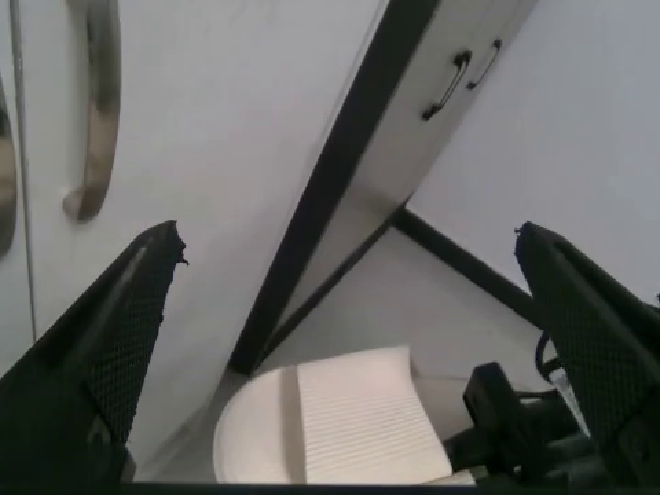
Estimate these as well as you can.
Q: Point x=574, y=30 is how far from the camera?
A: 0.876 metres
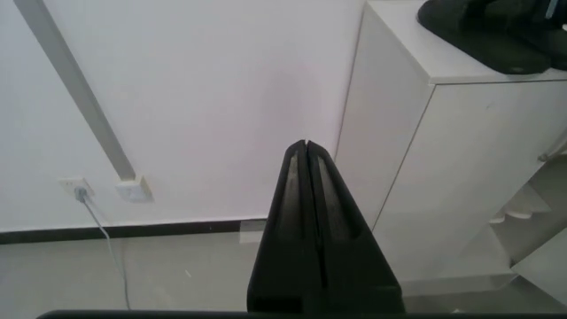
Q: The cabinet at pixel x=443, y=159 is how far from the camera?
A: 0.388 metres
